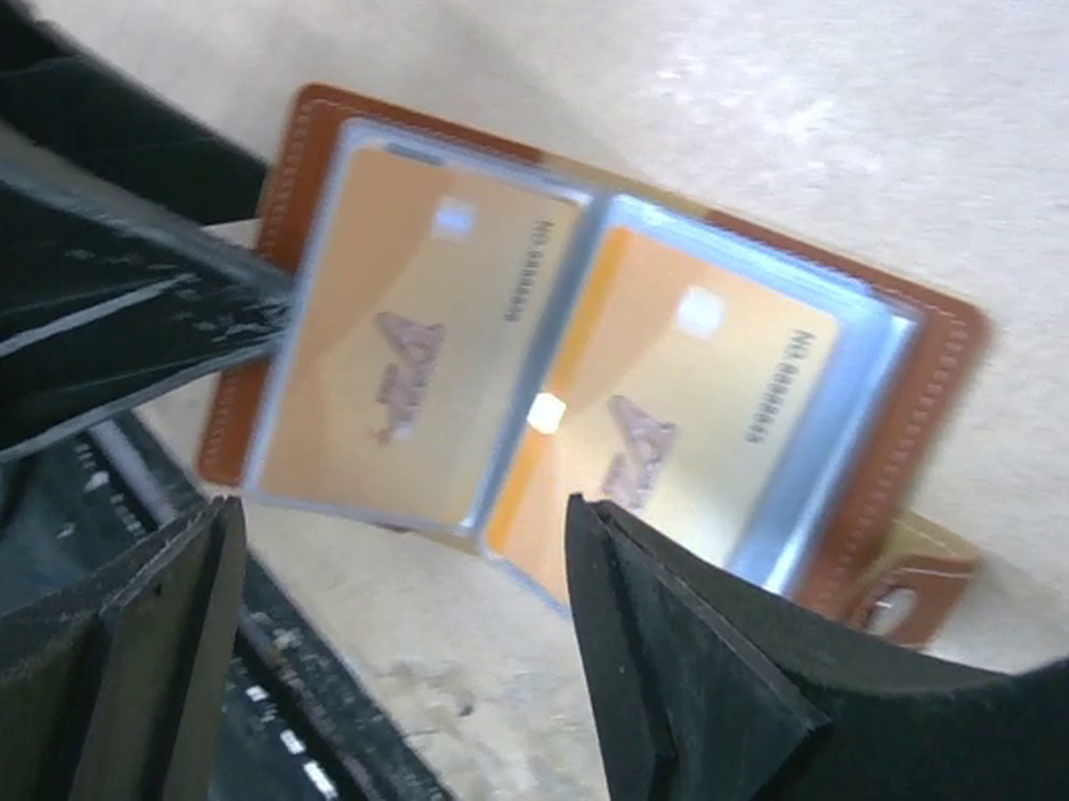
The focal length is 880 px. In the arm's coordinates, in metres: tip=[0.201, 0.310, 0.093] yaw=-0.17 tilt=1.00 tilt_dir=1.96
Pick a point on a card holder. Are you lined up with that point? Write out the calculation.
Card holder: at (887, 568)
Where the gripper would land if lowered straight down: (598, 438)
Gap right in the image ≈ 0.058 m
Gap up in the image ≈ -0.020 m
Image right, in the arm's axes = (cos(yaw), sin(yaw)) = (cos(-0.17), sin(-0.17)) = (0.986, -0.169)
Image up, in the arm's axes = (-sin(yaw), cos(yaw)) = (0.169, 0.986)
Move = gap right * image right + gap up * image up = 0.058 * (0.986, -0.169) + (-0.020) * (0.169, 0.986) = (0.054, -0.030) m
New position = tip + move = (0.201, 0.310) + (0.054, -0.030) = (0.255, 0.280) m
Length of the move = sqrt(0.054^2 + (-0.030)^2) = 0.062 m
Lined up (within 0.02 m)? 0.062 >= 0.02, so no
